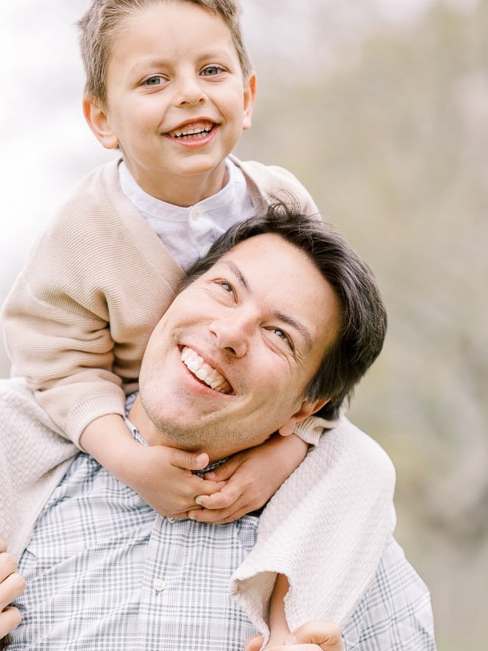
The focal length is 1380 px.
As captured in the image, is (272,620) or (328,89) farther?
(328,89)

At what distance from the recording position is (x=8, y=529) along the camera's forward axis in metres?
2.27

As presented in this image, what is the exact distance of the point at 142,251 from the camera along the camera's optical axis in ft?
8.05

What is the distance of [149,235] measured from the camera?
2466 millimetres

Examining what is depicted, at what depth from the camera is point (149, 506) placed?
2.30 m

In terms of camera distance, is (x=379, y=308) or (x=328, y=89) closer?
(x=379, y=308)

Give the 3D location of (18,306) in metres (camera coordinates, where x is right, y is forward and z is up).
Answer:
(-0.42, 2.56, 0.03)

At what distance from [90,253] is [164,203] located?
0.55 ft

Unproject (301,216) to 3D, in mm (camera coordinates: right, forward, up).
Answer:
(98, 2377, 186)

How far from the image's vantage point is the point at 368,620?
7.35ft

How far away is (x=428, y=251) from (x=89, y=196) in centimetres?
1185

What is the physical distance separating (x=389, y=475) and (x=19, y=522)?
2.05ft

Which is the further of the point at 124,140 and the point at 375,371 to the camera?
the point at 375,371

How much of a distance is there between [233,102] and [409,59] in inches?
463

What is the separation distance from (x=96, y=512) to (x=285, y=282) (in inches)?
19.7

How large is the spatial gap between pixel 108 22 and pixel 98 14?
45 mm

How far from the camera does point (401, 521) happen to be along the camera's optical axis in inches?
687

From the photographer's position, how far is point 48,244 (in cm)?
252

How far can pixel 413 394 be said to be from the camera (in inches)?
621

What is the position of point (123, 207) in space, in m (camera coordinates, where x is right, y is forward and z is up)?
(-0.22, 2.50, 0.22)

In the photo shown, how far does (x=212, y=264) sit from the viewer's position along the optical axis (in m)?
2.39
